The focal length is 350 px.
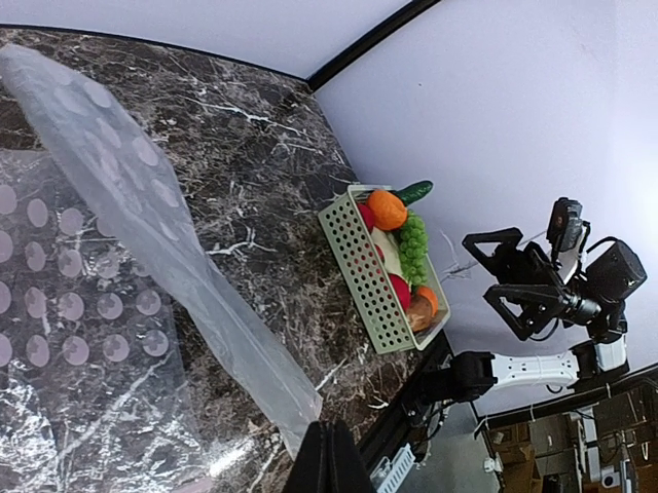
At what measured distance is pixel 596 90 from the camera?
1.727 ft

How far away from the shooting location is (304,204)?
1.976ft

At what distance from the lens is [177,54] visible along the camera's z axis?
50.4 cm

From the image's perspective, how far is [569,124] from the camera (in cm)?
58.1

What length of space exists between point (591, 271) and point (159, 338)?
49.0 centimetres

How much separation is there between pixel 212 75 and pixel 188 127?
6.18 inches

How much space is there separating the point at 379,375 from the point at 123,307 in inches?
16.81

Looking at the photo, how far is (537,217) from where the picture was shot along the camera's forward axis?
661 mm

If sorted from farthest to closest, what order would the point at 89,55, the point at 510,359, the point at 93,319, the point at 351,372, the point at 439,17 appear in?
the point at 439,17
the point at 510,359
the point at 351,372
the point at 89,55
the point at 93,319

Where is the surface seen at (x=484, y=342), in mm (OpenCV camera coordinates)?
(403, 231, 778)

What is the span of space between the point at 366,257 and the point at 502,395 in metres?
0.566

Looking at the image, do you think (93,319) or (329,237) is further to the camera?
(329,237)

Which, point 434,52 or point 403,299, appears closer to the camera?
point 403,299

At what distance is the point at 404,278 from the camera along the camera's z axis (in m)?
0.624

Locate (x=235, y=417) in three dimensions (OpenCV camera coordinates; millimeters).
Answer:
(-92, 186, 350)

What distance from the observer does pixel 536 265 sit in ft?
1.164

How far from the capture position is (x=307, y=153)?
68.0cm

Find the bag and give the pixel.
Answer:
(154, 206)
